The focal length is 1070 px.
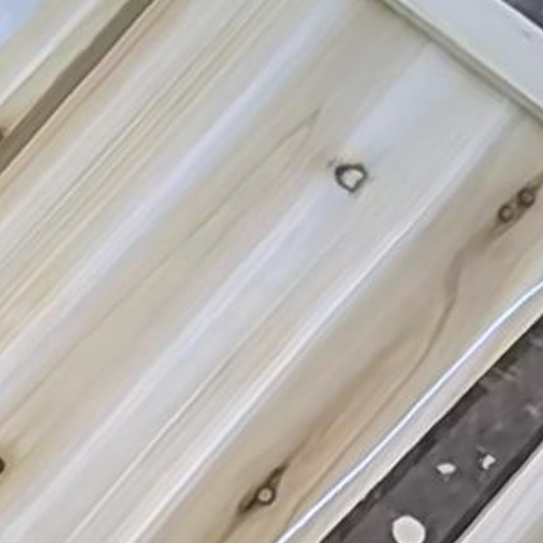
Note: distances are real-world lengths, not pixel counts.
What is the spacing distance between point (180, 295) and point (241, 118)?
0.08 metres

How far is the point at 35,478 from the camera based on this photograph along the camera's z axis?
40.0cm

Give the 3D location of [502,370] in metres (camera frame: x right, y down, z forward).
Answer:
(0.090, 0.040, 0.430)

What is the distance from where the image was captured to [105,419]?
1.335ft

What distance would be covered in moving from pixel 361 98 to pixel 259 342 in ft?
0.37

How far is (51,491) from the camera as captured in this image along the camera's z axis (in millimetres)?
399

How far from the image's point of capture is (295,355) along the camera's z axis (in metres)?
0.41

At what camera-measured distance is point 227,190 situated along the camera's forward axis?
438 mm

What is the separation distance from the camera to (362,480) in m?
0.41

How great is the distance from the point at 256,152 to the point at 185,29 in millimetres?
61

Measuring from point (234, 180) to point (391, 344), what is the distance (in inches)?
3.64

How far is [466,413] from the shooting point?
1.392ft

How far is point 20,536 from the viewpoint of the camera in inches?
15.46

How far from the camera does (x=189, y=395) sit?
16.17 inches

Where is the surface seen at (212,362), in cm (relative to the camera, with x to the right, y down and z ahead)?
(-2.3, 3.6, 41.4)

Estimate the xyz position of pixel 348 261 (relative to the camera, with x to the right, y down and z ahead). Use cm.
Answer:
(3.0, -0.3, 42.8)
